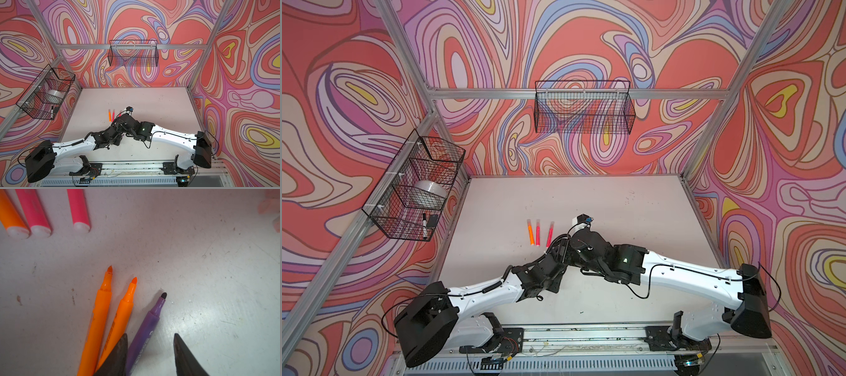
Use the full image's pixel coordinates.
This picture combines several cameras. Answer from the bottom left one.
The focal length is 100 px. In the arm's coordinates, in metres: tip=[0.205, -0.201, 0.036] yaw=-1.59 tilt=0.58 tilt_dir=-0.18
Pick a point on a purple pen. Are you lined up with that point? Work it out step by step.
Purple pen: pixel (145, 331)
Where the gripper would land: (148, 334)
Error right in the picture ≈ -0.003 m
Error up in the picture ≈ 0.002 m
Picture right, in the arm's axes = (cos(yaw), sin(yaw)) = (cos(-1.59), sin(-1.59)) = (-0.019, -1.000)
Picture up, in the arm's axes = (-sin(yaw), cos(yaw)) = (1.000, -0.019)
Move = error right · picture right + error up · picture up = -0.003 · (-0.019, -1.000) + 0.002 · (1.000, -0.019) = (0.002, 0.003) m
Target = tip + move = (0.205, -0.201) + (0.002, 0.003) = (0.207, -0.198) m
Length of the move = √(0.002² + 0.003²) = 0.004 m
Lined up (within 0.02 m)? 0.004 < 0.02, so yes
